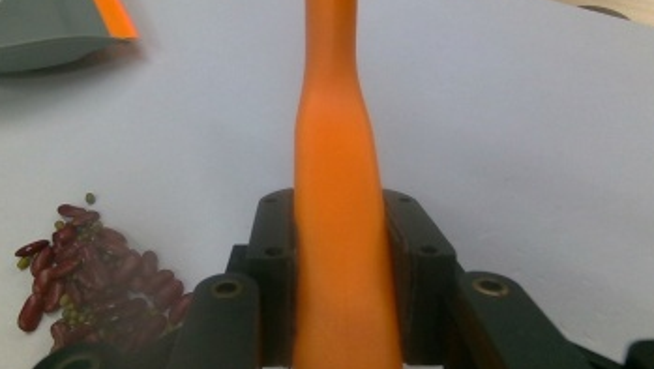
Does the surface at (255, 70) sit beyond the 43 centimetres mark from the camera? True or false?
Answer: False
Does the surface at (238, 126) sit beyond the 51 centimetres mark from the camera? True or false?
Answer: False
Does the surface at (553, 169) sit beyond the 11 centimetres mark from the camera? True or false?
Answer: True
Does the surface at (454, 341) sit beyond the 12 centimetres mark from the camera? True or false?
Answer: False
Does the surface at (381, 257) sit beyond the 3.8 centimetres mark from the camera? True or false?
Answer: True
